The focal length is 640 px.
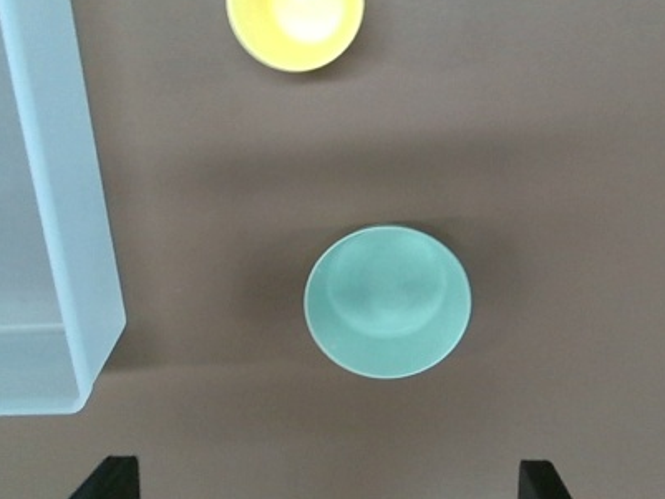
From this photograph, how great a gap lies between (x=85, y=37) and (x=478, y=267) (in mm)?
331

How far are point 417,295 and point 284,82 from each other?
0.19m

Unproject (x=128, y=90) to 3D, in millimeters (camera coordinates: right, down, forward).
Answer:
(-144, -113, 462)

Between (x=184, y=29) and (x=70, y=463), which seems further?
(x=70, y=463)

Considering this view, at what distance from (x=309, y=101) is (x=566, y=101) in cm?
18.4

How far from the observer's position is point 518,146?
0.46 m

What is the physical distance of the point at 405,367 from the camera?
1.637 ft

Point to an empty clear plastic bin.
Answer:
(62, 155)

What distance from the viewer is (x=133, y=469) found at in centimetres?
15.4

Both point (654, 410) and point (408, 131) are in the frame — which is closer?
point (408, 131)

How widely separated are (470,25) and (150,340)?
349 millimetres

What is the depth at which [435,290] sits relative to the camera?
1.650 ft

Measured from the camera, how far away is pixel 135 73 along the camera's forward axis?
457mm

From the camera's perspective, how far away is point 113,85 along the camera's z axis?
0.46 metres

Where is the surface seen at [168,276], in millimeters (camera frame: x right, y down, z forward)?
(-128, 20, 514)

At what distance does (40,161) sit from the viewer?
0.38m

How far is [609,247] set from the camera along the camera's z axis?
485 mm

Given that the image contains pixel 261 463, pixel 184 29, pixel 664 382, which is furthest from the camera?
pixel 261 463
